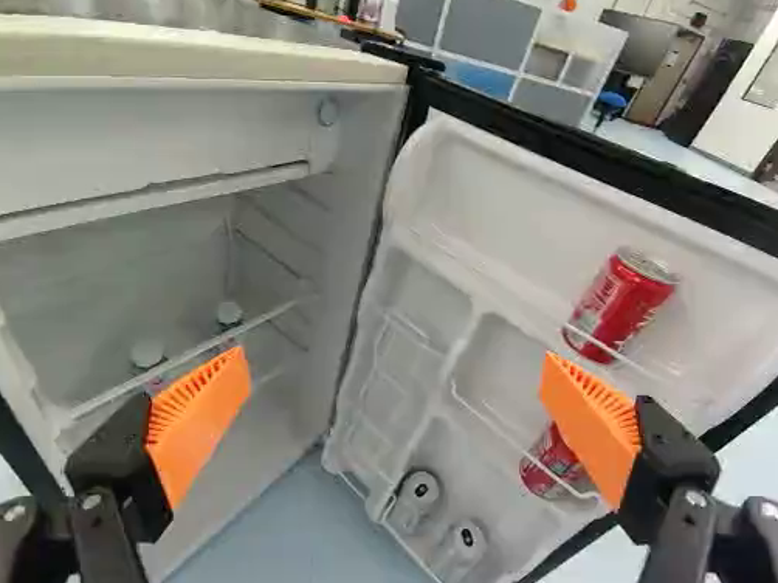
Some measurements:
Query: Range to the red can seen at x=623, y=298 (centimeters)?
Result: That's 32.0 cm.
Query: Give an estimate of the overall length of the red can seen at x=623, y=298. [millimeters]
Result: I'd say 105 mm.
